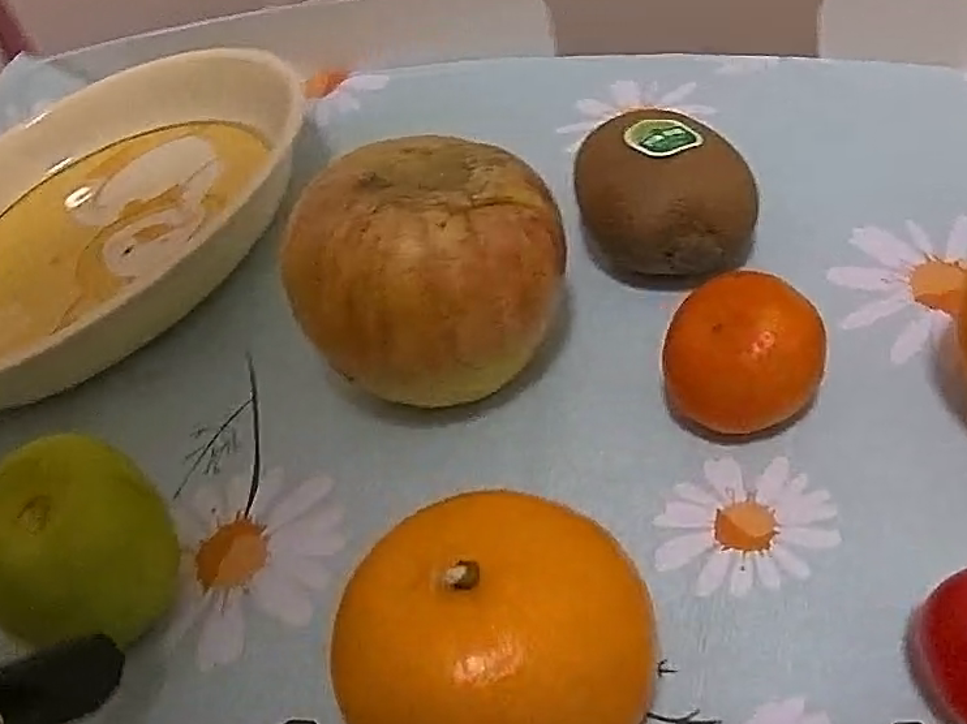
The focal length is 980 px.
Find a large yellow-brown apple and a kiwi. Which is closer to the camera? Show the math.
Large yellow-brown apple: pixel (425, 268), depth ≈ 21.0 cm
Kiwi: pixel (666, 194), depth ≈ 25.1 cm
Depths: 21.0 < 25.1
Closer: large yellow-brown apple
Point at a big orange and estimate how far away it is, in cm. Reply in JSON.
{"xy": [494, 650], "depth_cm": 16.0}
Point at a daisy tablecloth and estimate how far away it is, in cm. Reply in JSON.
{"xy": [846, 539], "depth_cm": 21.6}
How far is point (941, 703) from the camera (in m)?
0.180
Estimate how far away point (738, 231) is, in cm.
25.8
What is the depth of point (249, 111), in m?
0.356
